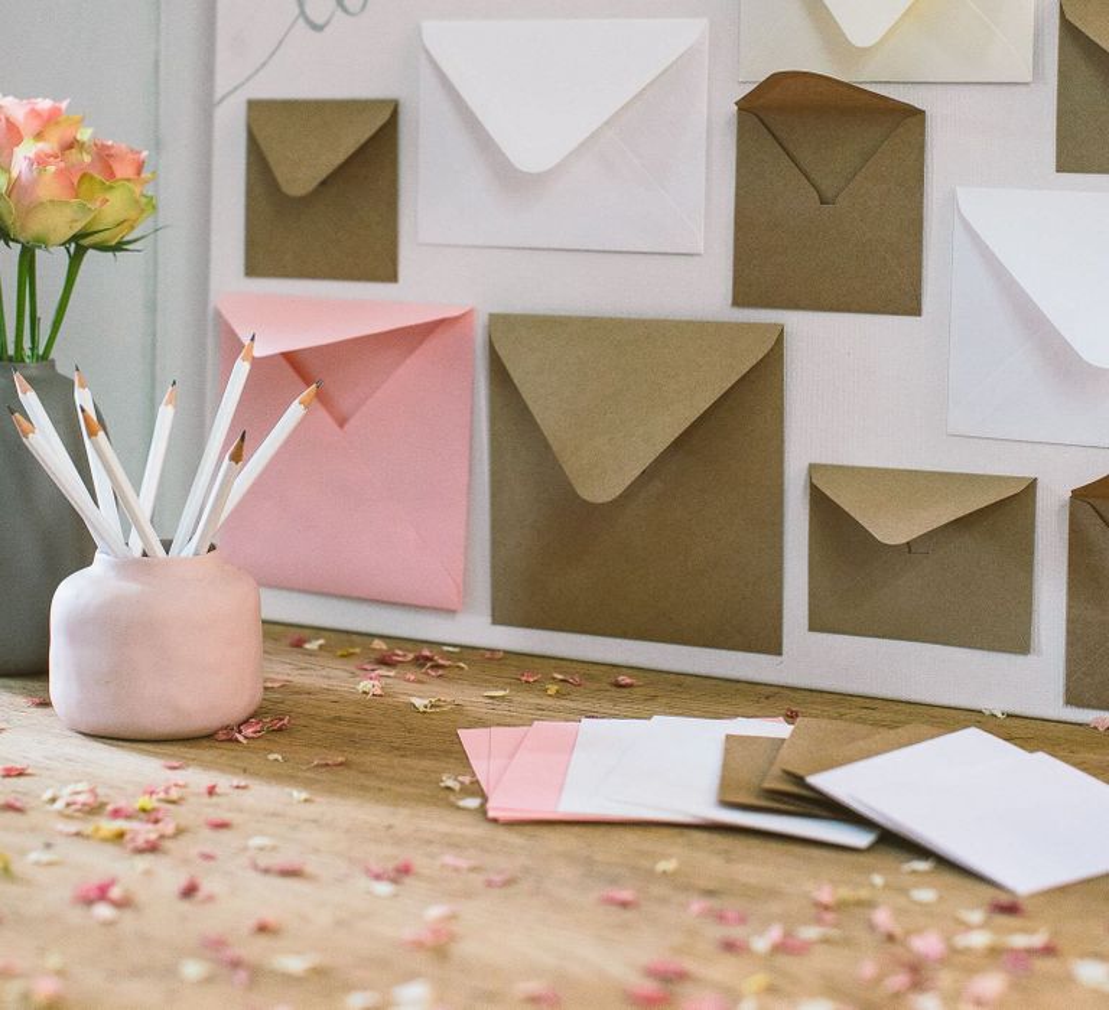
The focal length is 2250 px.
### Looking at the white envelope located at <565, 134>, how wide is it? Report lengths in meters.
0.145

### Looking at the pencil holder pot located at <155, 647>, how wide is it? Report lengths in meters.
0.098

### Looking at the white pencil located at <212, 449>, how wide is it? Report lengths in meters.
0.007

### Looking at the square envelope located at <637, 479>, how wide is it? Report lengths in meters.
0.154

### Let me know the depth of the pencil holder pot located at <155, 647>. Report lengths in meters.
1.034

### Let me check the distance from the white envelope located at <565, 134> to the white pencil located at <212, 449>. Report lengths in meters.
0.242

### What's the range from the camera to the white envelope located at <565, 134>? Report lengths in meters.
1.147

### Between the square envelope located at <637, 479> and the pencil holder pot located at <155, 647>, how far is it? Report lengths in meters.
0.273

